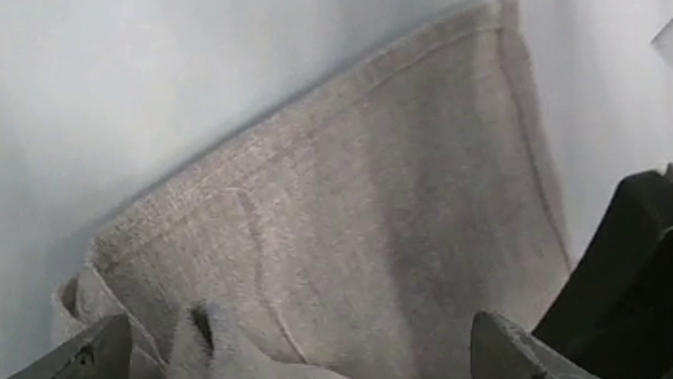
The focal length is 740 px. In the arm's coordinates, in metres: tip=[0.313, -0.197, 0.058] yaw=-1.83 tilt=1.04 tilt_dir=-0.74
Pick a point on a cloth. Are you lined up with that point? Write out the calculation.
Cloth: pixel (299, 280)
Going straight down, the gripper lands at: (178, 310)
Offset right in the image ≈ 0.039 m
Offset up in the image ≈ 0.005 m
Image right, in the arm's axes = (cos(yaw), sin(yaw)) = (cos(-1.83), sin(-1.83)) = (-0.256, -0.967)
Image up, in the arm's axes = (-sin(yaw), cos(yaw)) = (0.967, -0.256)
Move = offset right · image right + offset up · image up = 0.039 · (-0.256, -0.967) + 0.005 · (0.967, -0.256) = (-0.005, -0.039) m
New position = tip + move = (0.313, -0.197) + (-0.005, -0.039) = (0.308, -0.236) m
Distance to move = √((-0.005)² + (-0.039)²) = 0.039 m
Lined up (within 0.02 m)? 0.039 ≥ 0.02, so no
